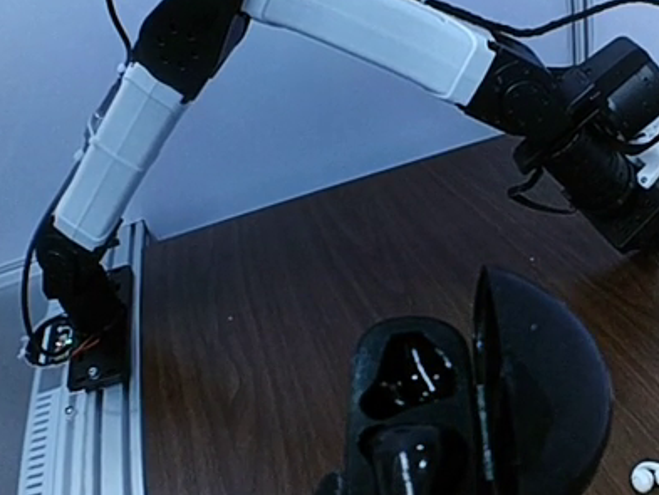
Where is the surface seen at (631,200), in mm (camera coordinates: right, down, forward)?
(262, -38, 445)

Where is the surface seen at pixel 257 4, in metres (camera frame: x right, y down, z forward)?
(-0.052, -0.164, 0.362)

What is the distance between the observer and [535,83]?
1.231ft

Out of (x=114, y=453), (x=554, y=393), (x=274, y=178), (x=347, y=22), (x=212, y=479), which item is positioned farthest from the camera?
(x=274, y=178)

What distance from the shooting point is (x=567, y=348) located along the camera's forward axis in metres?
0.080

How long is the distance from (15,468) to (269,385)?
261mm

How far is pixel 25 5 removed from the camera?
0.600m

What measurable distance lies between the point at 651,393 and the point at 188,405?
0.394m

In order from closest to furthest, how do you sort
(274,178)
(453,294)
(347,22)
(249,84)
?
(347,22), (453,294), (249,84), (274,178)

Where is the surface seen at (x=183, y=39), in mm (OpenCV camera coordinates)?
(-106, -144, 376)

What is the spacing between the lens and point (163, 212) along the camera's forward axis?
79.4 cm

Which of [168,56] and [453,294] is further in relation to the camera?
[453,294]

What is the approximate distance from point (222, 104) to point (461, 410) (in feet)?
2.318

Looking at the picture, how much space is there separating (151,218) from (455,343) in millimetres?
755

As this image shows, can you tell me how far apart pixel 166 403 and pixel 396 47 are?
365 mm

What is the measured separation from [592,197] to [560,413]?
0.418 metres

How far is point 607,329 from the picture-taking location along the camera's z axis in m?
0.457

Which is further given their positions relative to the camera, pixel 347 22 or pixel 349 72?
pixel 349 72

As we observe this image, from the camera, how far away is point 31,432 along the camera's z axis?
49.1 cm

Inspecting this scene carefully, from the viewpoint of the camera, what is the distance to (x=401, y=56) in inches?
14.99

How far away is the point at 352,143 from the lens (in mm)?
814

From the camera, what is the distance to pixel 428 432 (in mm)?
75
